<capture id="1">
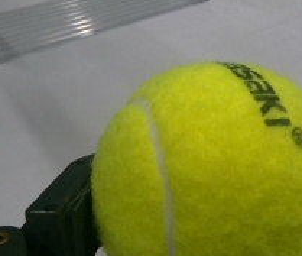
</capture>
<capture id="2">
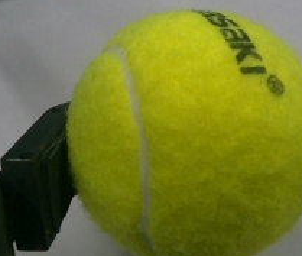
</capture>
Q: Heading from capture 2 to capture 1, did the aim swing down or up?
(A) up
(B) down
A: (A)
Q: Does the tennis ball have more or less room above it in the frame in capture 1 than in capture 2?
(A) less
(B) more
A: (B)
